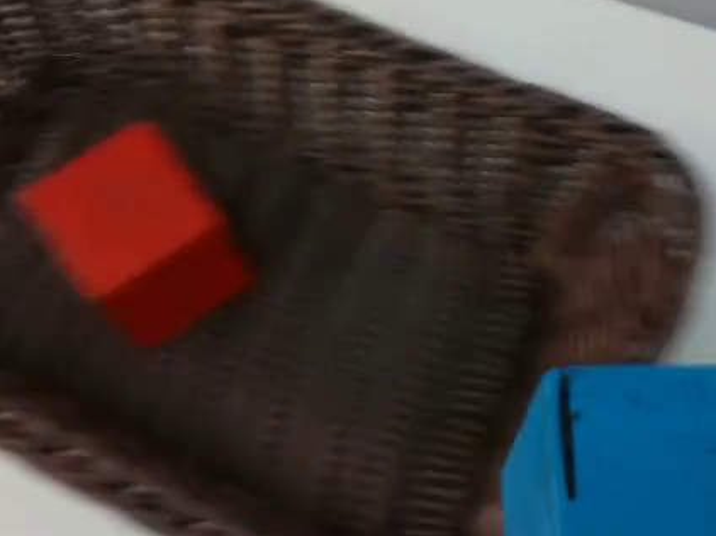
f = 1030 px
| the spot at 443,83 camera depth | 364 millimetres |
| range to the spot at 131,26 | 424 millimetres |
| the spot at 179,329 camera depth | 379 millimetres |
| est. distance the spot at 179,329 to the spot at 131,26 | 129 millimetres |
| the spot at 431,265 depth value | 390 millimetres |
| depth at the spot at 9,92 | 415 millimetres |
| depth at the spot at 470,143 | 375 millimetres |
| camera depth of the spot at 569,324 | 372 millimetres |
